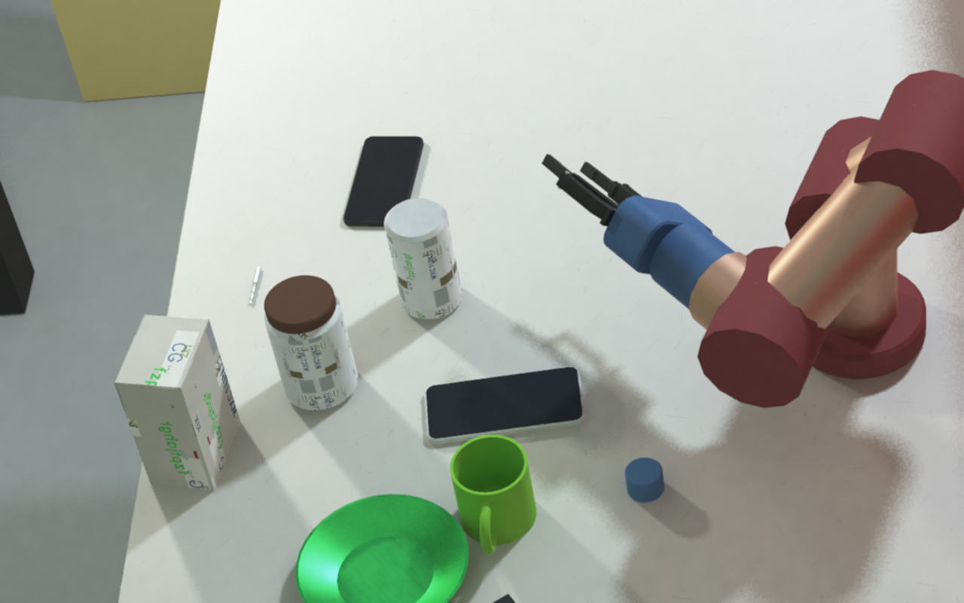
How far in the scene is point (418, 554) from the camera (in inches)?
88.06

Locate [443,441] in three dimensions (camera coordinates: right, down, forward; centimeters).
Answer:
(-3.9, 14.0, 233.2)

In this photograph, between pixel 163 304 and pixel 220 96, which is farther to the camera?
pixel 163 304

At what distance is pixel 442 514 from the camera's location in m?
2.243

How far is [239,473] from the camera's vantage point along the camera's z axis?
234.5 cm

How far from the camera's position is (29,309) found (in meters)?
3.804

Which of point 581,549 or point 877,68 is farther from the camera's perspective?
point 877,68

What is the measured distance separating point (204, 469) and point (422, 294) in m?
0.300

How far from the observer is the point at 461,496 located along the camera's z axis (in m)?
2.204

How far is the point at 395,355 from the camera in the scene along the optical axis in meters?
2.432

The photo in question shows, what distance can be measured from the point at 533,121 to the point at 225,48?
421mm

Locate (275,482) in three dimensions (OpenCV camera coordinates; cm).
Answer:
(-20.7, 18.1, 233.1)

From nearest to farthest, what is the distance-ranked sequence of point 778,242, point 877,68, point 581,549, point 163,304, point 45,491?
1. point 581,549
2. point 778,242
3. point 877,68
4. point 45,491
5. point 163,304

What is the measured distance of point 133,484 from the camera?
11.504 feet

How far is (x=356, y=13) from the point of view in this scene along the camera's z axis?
2.846 metres

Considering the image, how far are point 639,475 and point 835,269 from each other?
0.281 m

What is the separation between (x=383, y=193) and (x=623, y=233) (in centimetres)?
43.0
